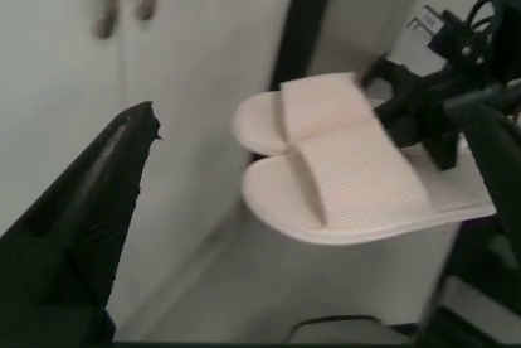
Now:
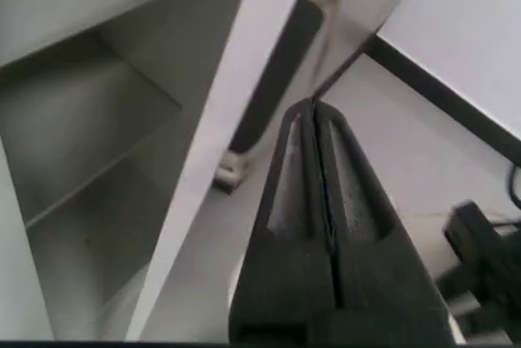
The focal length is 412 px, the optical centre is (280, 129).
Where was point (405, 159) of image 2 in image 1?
hidden
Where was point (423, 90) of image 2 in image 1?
hidden
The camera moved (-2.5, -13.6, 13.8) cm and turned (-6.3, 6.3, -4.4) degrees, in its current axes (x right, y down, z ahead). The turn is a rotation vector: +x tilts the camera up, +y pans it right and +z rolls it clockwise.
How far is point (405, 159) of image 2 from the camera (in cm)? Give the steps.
Same point in image 1: hidden, so can't triangulate
Estimated depth ≈ 117.0 cm
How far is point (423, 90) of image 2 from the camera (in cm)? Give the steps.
Same point in image 1: hidden, so can't triangulate
Estimated depth ≈ 138.2 cm
